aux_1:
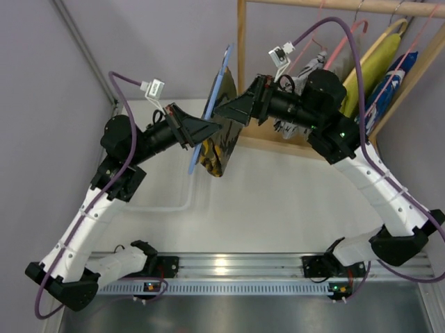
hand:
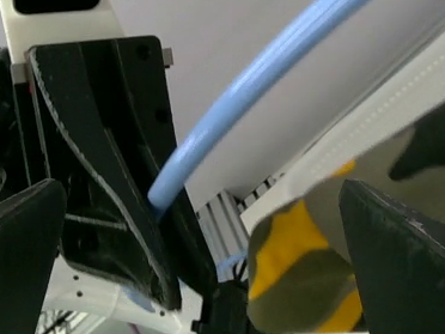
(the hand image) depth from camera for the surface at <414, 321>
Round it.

10 cm

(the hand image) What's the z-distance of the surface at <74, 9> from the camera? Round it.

23 cm

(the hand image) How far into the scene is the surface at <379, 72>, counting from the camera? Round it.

84 cm

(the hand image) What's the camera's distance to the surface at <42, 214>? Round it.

13 cm

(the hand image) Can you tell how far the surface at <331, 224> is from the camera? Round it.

22 cm

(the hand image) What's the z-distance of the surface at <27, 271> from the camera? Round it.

12 cm

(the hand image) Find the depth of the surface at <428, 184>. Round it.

20 cm

